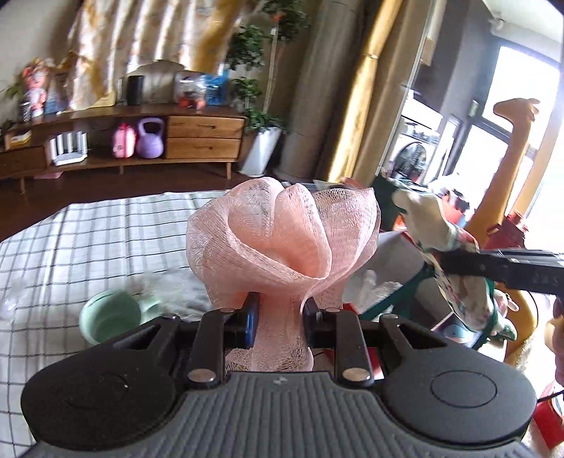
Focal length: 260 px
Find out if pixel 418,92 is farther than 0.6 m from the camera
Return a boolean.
true

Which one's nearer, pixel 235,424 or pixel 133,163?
pixel 235,424

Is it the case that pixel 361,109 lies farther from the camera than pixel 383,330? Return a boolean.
true

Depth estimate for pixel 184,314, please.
0.33 m

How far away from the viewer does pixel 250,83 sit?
1.59 m

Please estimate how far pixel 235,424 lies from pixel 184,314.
0.31 m

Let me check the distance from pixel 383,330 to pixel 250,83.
1.86 m

